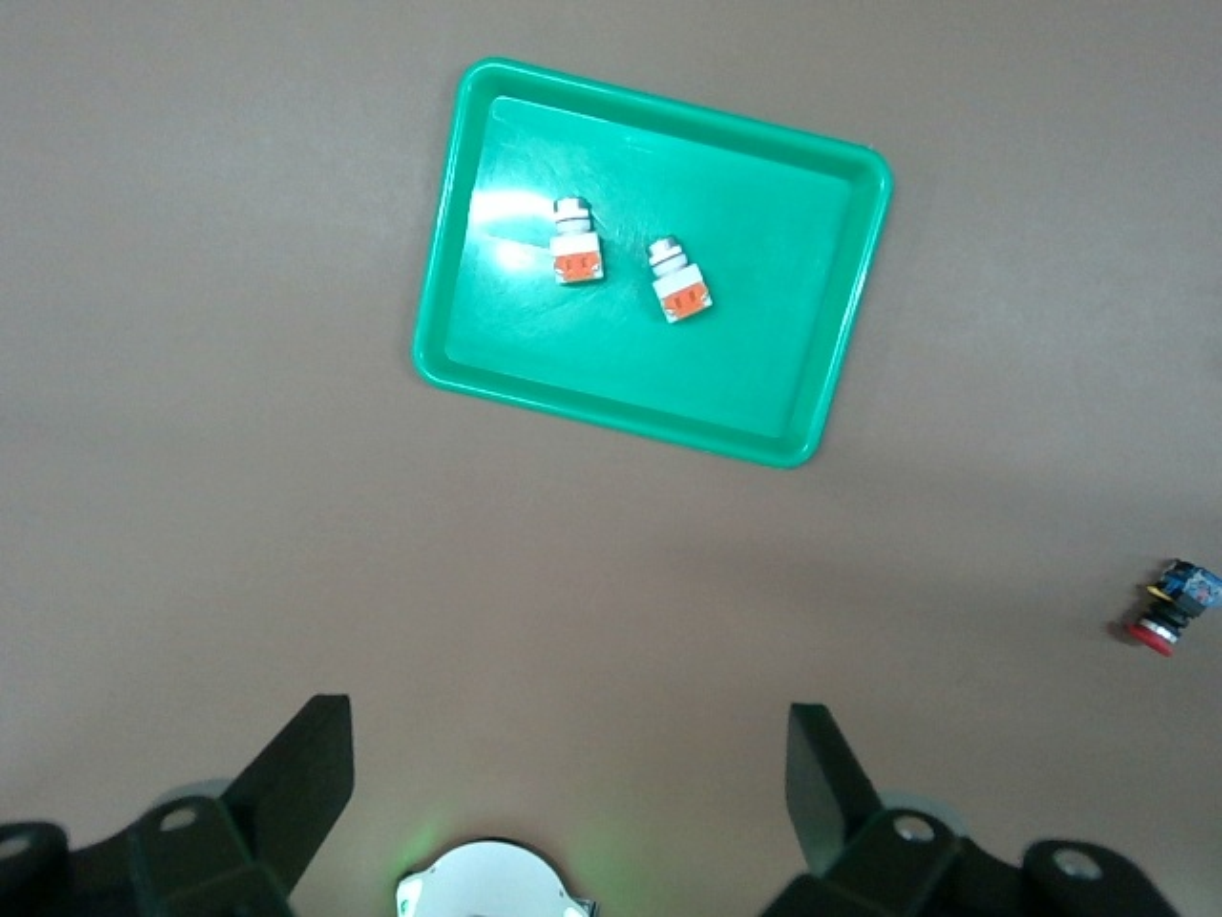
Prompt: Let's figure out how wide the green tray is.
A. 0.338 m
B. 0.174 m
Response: A

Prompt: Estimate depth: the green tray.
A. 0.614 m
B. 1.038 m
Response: A

